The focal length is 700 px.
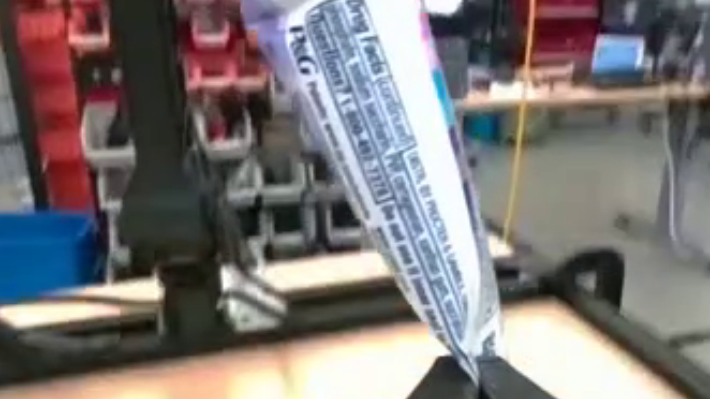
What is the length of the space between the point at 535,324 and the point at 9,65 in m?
2.172

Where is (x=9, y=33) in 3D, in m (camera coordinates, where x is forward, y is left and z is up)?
(2.296, 1.080, 0.515)

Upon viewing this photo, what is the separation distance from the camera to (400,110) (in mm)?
101

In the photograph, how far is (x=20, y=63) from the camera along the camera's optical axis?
2.322 m

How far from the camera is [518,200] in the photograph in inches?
146.64

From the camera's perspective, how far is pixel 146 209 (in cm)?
56.8

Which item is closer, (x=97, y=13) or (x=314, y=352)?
(x=314, y=352)

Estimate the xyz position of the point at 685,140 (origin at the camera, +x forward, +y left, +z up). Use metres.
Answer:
(2.843, -1.379, 0.245)

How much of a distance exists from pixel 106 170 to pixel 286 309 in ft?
5.395

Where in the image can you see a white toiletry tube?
[376, 112]

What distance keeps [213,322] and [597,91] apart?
216.6cm

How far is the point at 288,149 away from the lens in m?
2.259

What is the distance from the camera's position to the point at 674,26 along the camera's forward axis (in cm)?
302.3

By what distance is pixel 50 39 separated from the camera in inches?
90.67

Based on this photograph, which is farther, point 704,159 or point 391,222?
point 704,159

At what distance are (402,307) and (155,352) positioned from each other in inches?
9.04

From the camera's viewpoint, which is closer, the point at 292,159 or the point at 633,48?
the point at 292,159

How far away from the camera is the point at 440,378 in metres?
0.093
